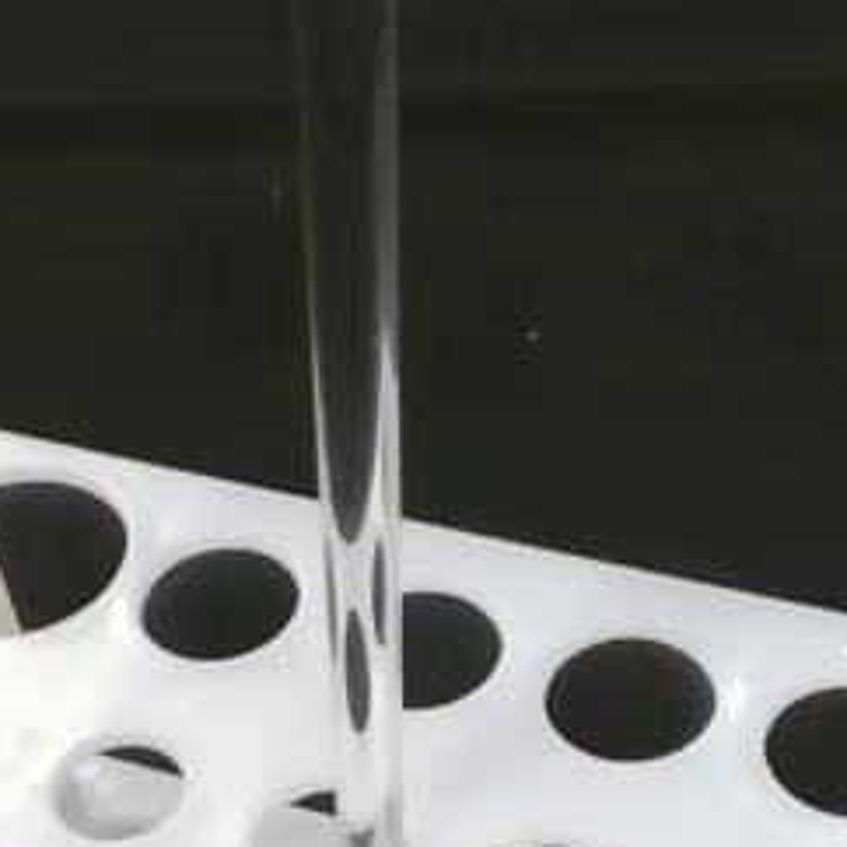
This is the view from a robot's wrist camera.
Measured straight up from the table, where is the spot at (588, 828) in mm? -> 89
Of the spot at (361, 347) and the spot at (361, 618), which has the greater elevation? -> spot at (361, 347)
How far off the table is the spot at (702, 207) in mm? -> 0
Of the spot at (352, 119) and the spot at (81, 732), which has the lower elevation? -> spot at (81, 732)
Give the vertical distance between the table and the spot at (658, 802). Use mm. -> 89
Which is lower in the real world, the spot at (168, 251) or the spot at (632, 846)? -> spot at (168, 251)
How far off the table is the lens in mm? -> 304
